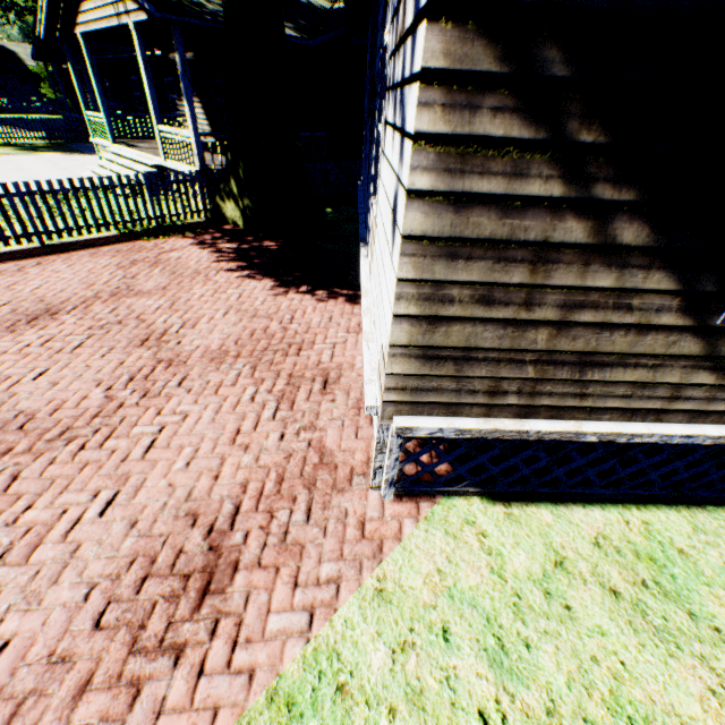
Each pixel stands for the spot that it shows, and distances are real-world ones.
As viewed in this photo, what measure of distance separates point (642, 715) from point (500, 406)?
6.72ft

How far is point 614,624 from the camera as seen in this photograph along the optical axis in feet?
8.69

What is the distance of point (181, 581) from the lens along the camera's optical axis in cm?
271

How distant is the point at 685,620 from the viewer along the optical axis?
8.86ft

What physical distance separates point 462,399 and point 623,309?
1148 millimetres

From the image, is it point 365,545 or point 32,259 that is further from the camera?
point 32,259

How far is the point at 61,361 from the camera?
4770 millimetres

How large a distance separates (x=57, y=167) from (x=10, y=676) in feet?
67.7

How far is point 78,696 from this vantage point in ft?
7.11

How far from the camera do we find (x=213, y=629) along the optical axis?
248 cm

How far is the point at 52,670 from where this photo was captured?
2.26 metres

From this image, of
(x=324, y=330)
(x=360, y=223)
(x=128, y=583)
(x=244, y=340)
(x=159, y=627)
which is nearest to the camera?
(x=159, y=627)

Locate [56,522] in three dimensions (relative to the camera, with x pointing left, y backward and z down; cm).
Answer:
(255, -302, 133)

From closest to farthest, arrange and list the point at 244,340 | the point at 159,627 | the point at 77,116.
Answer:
the point at 159,627 → the point at 244,340 → the point at 77,116

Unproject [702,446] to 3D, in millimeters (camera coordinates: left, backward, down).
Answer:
(-2969, -3162, 736)

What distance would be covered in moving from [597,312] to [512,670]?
2.40m

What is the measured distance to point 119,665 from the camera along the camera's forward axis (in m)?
2.29

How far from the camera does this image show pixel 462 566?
292 centimetres

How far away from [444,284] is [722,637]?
3.27 metres

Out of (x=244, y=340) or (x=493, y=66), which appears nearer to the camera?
(x=493, y=66)

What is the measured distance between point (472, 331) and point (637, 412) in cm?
157

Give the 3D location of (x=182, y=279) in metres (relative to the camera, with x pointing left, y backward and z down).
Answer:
(3.51, -7.09, -1.63)

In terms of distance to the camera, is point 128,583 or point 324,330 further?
point 324,330
